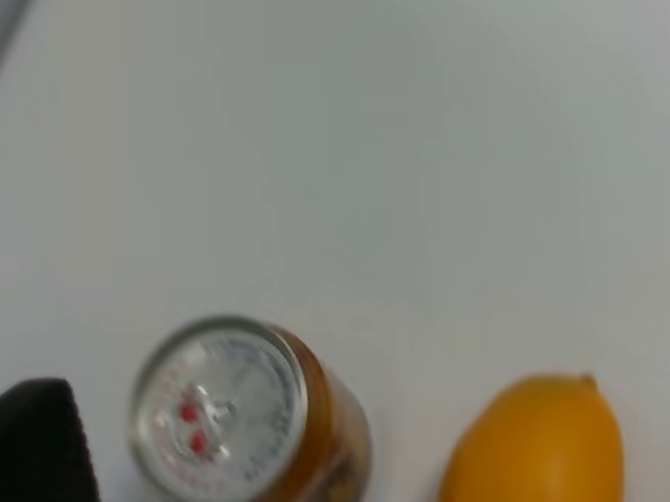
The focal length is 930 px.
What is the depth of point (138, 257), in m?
0.39
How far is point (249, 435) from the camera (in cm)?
25.5
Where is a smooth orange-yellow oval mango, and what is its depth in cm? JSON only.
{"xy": [545, 444], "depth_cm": 29.4}
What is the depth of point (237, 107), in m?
0.42
